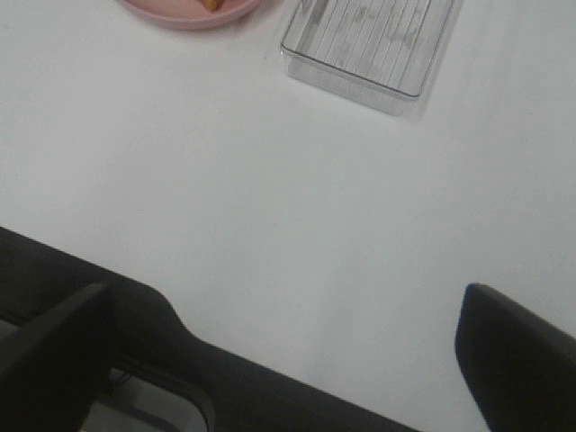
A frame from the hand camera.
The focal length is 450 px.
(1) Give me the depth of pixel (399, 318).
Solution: 0.392 m
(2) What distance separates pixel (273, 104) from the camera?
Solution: 0.425 m
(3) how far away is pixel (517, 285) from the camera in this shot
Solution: 0.404 m
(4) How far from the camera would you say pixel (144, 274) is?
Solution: 0.389 m
